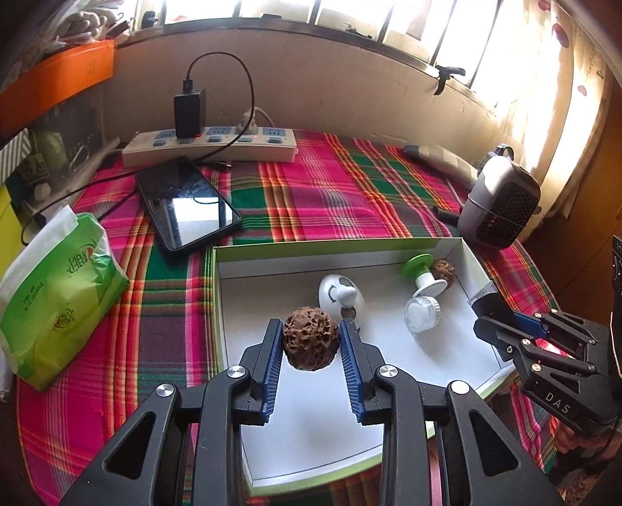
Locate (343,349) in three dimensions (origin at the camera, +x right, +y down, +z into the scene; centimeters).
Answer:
(1.4, 3.6, 9.8)

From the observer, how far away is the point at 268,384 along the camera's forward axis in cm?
7.3

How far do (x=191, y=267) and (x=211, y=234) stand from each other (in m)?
0.033

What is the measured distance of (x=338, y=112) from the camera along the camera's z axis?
41.6 cm

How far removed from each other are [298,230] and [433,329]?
15.3 centimetres

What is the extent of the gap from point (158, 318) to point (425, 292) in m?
0.205

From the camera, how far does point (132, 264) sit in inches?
6.36

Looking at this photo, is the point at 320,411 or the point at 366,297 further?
the point at 366,297

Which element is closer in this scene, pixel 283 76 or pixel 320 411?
pixel 320 411

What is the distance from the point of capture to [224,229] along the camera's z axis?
0.197 metres

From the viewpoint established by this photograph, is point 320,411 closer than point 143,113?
Yes

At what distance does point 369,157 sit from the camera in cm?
38.4

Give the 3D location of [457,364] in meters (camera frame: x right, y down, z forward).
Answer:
(0.126, 0.085, 0.164)

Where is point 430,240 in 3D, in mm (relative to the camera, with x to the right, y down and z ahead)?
(114, -23, 206)

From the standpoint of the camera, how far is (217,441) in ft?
0.149

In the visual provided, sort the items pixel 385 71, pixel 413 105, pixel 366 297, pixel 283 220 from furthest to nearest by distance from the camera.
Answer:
pixel 413 105
pixel 385 71
pixel 283 220
pixel 366 297

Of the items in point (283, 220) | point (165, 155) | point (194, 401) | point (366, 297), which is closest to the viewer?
point (194, 401)

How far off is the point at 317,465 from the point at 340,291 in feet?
0.378

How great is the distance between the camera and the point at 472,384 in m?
0.154

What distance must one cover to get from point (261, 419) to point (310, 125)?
0.494m

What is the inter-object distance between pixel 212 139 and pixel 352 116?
1.005 feet

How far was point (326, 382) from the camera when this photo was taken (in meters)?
0.141

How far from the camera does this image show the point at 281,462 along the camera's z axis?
0.103 m
